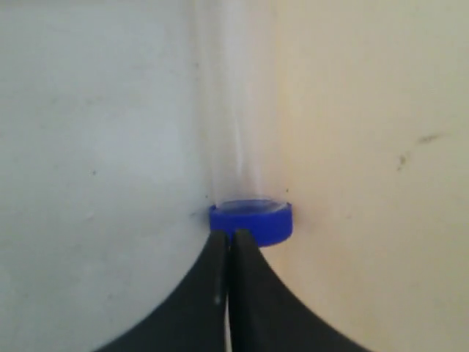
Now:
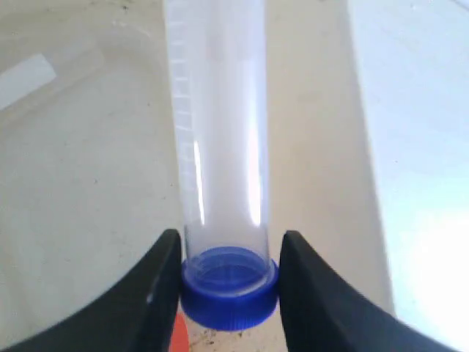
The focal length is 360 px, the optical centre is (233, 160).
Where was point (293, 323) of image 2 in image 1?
on the gripper
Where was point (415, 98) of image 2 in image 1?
out of view
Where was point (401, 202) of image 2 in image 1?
out of view
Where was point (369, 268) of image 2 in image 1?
out of view
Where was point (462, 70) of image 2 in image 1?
out of view
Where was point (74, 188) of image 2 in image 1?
[99, 193]
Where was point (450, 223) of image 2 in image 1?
out of view
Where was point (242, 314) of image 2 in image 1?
moved
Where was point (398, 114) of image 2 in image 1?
out of view
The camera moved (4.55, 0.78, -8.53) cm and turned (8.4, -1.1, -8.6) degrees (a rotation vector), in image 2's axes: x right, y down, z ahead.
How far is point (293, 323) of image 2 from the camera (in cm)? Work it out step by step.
In image 1: it moves with the camera, so can't triangulate
Depth by eye ≈ 9.9 cm
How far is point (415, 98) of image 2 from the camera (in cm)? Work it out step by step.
In image 1: out of view, so can't triangulate
Depth by eye ≈ 32.7 cm
